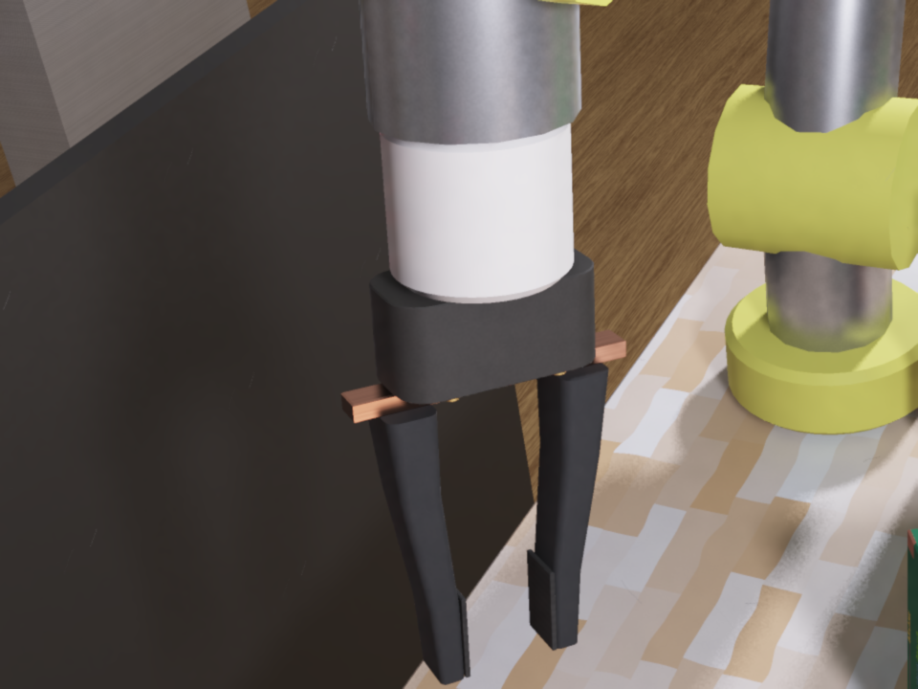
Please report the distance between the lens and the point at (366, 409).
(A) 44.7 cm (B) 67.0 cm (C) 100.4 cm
A
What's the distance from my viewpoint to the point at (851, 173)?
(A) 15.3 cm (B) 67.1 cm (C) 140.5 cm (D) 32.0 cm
B
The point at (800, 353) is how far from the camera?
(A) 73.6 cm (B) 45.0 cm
A
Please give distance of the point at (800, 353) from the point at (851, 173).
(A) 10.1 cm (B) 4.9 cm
A
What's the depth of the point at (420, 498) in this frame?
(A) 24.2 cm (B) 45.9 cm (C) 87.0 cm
B
